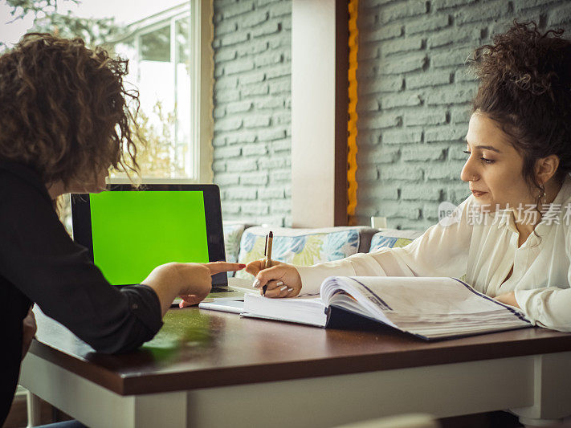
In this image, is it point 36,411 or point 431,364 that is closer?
point 431,364

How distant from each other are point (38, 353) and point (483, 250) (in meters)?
0.98

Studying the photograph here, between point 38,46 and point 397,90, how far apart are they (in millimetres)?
2428

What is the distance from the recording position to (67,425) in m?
1.19

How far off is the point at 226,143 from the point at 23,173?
12.2ft

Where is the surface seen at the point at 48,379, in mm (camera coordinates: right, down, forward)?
(-361, 252, 1034)

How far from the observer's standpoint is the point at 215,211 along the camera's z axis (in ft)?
5.54

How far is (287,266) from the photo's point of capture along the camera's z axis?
1471 millimetres

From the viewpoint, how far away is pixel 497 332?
1.11 m

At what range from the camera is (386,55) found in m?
3.34

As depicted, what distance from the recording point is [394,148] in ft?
10.8

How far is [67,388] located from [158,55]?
13.0 feet

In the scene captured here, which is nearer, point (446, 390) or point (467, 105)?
point (446, 390)

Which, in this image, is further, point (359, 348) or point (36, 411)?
point (36, 411)

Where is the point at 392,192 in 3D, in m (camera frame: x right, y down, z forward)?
(0.52, -0.11, 3.30)

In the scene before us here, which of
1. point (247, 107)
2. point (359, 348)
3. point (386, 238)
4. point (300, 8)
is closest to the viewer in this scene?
point (359, 348)

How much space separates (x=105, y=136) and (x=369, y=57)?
2539 millimetres

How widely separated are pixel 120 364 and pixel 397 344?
1.32ft

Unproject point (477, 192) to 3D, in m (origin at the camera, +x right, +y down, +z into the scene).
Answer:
(0.42, -0.05, 1.47)

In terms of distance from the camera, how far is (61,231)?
3.13 ft

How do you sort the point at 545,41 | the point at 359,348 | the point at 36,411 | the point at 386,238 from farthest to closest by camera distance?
the point at 386,238 > the point at 36,411 > the point at 545,41 > the point at 359,348

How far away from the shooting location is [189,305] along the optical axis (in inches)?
56.4

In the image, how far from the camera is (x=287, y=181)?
160 inches
